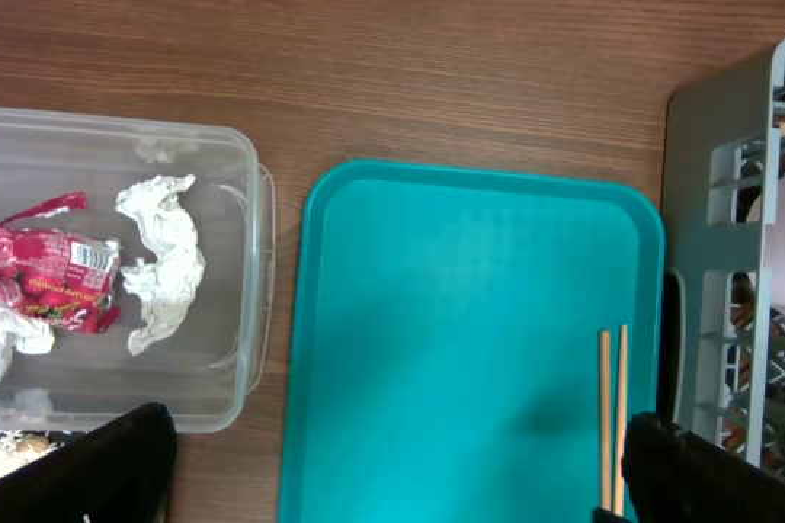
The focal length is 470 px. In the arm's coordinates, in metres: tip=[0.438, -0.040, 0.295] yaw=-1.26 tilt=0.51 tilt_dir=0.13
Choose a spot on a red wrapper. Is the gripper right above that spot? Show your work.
Red wrapper: at (37, 269)
Where the gripper would land: (361, 319)
Gap right in the picture ≈ -0.243 m
Gap up in the picture ≈ 0.036 m
Picture right, in the arm's axes = (cos(yaw), sin(yaw)) = (cos(-1.26), sin(-1.26)) = (0.306, -0.952)
Picture up, in the arm's axes = (-sin(yaw), cos(yaw)) = (0.952, 0.306)
Move = gap right * picture right + gap up * picture up = -0.243 * (0.306, -0.952) + 0.036 * (0.952, 0.306) = (-0.040, 0.242) m
Goal = tip + move = (0.438, -0.040) + (-0.040, 0.242) = (0.398, 0.202) m
Distance to move = sqrt((-0.040)^2 + 0.242^2) = 0.245 m
Lined up (within 0.02 m)? 0.245 >= 0.02, so no
